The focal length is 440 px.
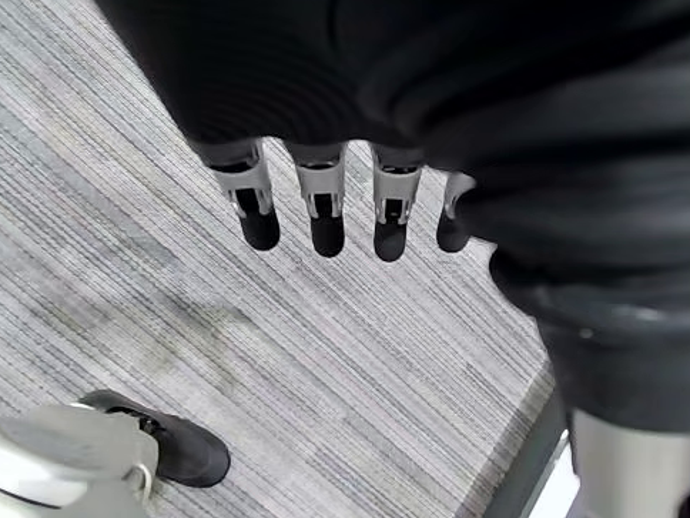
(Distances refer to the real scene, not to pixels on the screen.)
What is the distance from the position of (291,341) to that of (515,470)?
0.389m

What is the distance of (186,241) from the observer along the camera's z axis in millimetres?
575

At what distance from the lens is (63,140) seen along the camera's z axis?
561 millimetres

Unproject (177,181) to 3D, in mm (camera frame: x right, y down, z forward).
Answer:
(-202, -92, 587)

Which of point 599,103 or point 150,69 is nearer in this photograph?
point 599,103

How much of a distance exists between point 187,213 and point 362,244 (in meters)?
0.227

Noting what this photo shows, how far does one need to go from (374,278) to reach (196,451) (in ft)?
1.021

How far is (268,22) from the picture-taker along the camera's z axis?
0.214ft

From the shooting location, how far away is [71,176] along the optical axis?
0.555 m

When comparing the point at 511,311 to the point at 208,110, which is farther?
the point at 511,311

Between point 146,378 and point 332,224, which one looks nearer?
point 332,224

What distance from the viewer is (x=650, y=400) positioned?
5.1cm

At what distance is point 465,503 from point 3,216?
67.0 cm

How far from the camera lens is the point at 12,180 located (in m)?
0.537

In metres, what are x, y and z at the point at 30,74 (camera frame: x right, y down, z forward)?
(-0.347, -0.202, 0.564)

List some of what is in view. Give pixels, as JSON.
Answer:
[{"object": "grey wood-pattern floor", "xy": [143, 297]}]

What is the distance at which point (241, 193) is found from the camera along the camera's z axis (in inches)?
6.44

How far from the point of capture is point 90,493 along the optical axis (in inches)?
9.00
